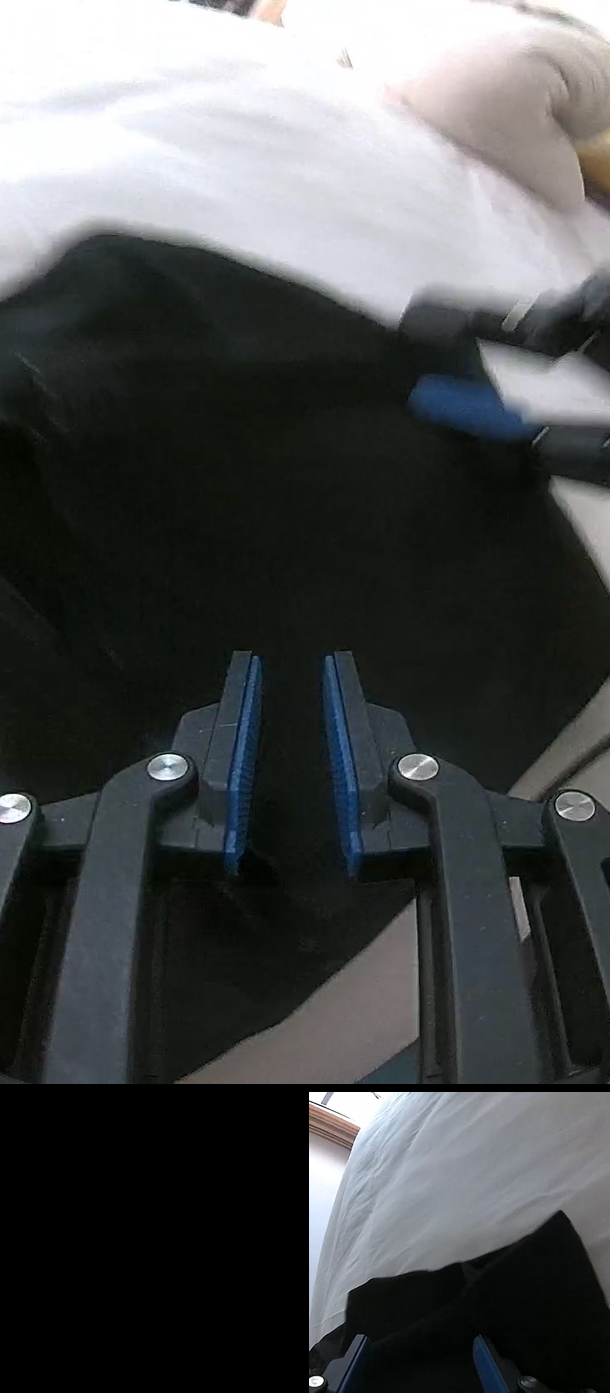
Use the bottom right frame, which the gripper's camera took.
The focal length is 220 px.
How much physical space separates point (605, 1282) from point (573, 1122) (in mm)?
174

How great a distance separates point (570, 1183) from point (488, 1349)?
154 millimetres

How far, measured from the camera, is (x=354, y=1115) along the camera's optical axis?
257.7cm

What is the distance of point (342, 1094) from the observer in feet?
7.752

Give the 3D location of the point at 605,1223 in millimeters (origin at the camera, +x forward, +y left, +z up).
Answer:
(141, -109, 19)

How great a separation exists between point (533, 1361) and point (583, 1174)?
157 millimetres

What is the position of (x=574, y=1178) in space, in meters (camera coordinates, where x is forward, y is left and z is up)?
(0.176, -0.103, 0.060)

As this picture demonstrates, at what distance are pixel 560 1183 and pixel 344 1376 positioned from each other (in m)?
0.209

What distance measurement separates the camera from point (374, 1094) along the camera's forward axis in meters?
2.576

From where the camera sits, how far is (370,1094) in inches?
100.57

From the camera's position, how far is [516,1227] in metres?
0.195

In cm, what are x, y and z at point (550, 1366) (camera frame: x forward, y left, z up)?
(10.6, -5.4, -6.6)

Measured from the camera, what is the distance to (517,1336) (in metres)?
0.121

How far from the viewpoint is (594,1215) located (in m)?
0.150

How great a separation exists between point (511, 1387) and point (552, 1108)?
0.285m

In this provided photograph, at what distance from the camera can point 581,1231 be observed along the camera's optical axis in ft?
0.502

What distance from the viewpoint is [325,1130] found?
2164 millimetres
